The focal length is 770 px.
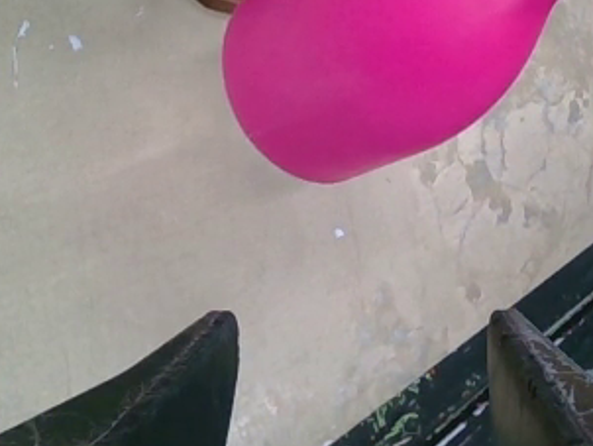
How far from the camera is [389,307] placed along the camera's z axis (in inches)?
17.22

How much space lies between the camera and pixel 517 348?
11.8 cm

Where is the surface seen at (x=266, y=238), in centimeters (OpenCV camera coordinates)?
(-1.5, 0.8, 39.8)

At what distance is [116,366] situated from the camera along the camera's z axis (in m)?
0.35

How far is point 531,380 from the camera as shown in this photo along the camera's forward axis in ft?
0.34

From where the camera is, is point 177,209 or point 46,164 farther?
point 177,209

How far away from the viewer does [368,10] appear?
0.25m

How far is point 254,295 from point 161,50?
12.9 centimetres

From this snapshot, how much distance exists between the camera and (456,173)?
48.2 centimetres

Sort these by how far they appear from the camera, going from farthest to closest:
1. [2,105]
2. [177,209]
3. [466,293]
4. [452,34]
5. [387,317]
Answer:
[466,293] > [387,317] > [177,209] > [2,105] > [452,34]

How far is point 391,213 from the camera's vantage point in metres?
0.45

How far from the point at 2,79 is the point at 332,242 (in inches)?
7.08

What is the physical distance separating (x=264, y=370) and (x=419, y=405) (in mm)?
107

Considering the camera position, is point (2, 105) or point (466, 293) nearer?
point (2, 105)

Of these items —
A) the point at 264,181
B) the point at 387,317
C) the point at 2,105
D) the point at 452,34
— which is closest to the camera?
the point at 452,34

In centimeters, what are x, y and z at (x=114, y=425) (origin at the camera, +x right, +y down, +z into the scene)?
(-2.1, 2.3, 9.2)

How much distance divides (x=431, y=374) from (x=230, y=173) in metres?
0.17

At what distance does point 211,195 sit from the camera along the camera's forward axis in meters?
0.39

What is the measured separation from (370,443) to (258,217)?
0.14 m

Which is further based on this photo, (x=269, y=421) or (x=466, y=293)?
(x=466, y=293)

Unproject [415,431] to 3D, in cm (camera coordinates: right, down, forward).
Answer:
(6.9, 12.0, 43.7)

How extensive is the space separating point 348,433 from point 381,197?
0.13m

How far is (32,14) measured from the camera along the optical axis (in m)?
0.35
